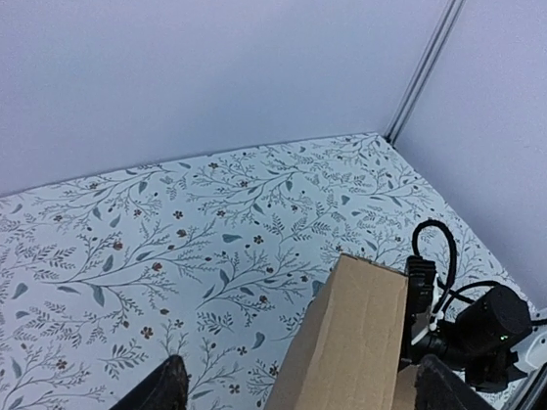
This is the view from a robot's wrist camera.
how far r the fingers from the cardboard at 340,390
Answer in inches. 4.4 in.
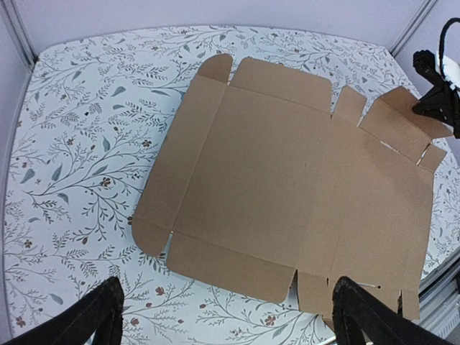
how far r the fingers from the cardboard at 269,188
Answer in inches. 10.1 in.
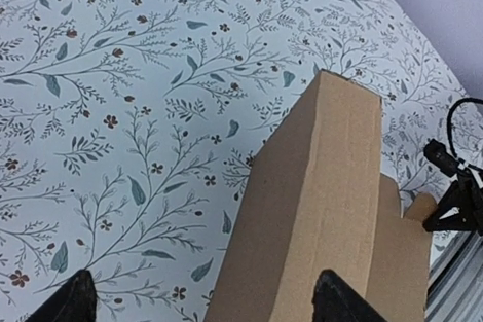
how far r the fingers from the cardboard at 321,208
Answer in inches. 5.6 in.
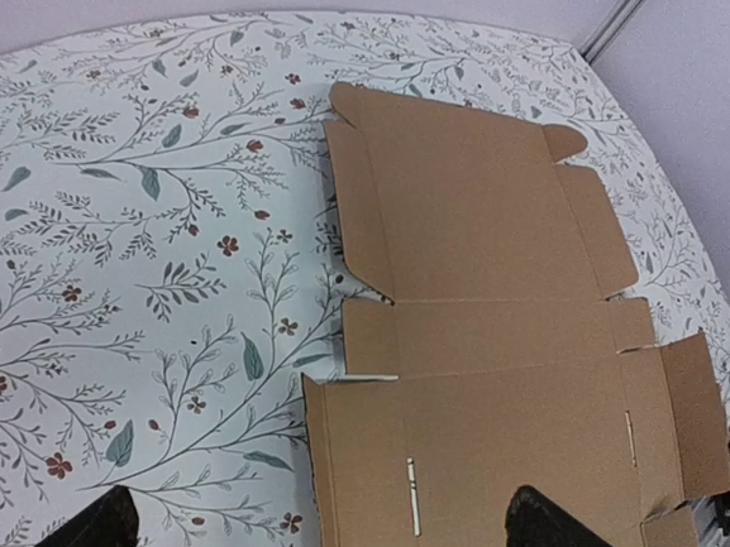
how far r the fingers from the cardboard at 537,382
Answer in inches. 12.4 in.
